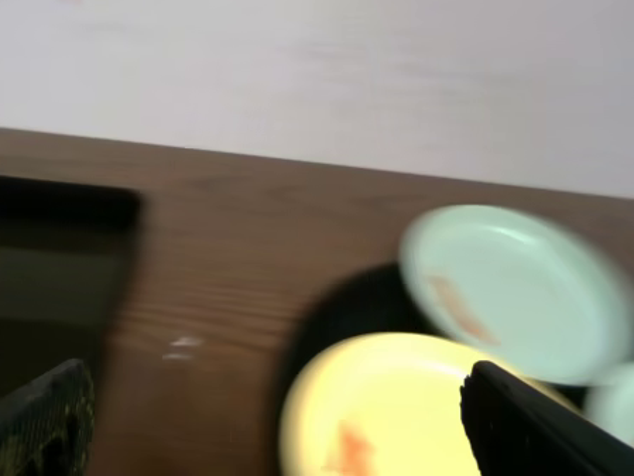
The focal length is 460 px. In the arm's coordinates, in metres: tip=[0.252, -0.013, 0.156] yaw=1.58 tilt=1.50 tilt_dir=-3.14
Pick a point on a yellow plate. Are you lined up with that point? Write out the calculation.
Yellow plate: pixel (370, 417)
Where the gripper would land if lowered straight down: below the picture
Error right in the picture: about 0.081 m
Error up in the picture: about 0.119 m
Picture right, in the arm's axes = (cos(yaw), sin(yaw)) = (cos(1.58), sin(1.58)) = (-0.009, 1.000)
Picture up, in the arm's axes = (-sin(yaw), cos(yaw)) = (-1.000, -0.009)
Move = error right * picture right + error up * picture up = 0.081 * (-0.009, 1.000) + 0.119 * (-1.000, -0.009) = (-0.120, 0.080) m
Goal = tip + move = (0.252, -0.013) + (-0.120, 0.080) = (0.132, 0.067) m
Distance to move = sqrt((-0.120)^2 + 0.080^2) = 0.144 m
Lined up (within 0.02 m)? 0.144 >= 0.02, so no
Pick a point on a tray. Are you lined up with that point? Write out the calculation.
Tray: pixel (19, 243)
Where the gripper would land if lowered straight down: below the picture
Error right in the picture: about -0.200 m
Error up in the picture: about 0.258 m
Picture right, in the arm's axes = (cos(yaw), sin(yaw)) = (cos(1.58), sin(1.58)) = (-0.009, 1.000)
Picture up, in the arm's axes = (-sin(yaw), cos(yaw)) = (-1.000, -0.009)
Move = error right * picture right + error up * picture up = -0.200 * (-0.009, 1.000) + 0.258 * (-1.000, -0.009) = (-0.256, -0.202) m
Goal = tip + move = (0.252, -0.013) + (-0.256, -0.202) = (-0.004, -0.215) m
Distance to move = sqrt((-0.256)^2 + (-0.202)^2) = 0.326 m
Lined up (within 0.02 m)? 0.326 >= 0.02, so no
